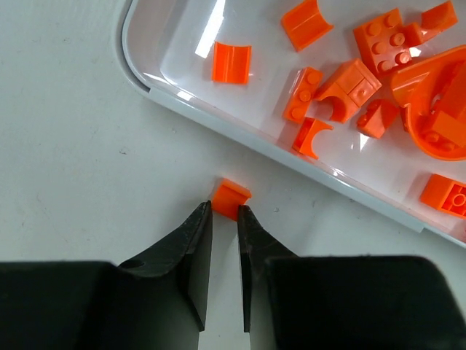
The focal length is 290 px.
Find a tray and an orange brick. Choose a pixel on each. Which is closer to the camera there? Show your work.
Tray: at (182, 103), depth ~ 9.7 cm
Orange brick: at (231, 198), depth ~ 14.2 cm
Depths: 9.7 < 14.2
Answer: tray
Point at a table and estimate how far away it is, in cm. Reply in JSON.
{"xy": [87, 168], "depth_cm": 14.6}
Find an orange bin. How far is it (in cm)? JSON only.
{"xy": [167, 44], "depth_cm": 12.6}
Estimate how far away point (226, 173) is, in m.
0.147
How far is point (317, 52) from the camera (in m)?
0.128
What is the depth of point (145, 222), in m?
0.154
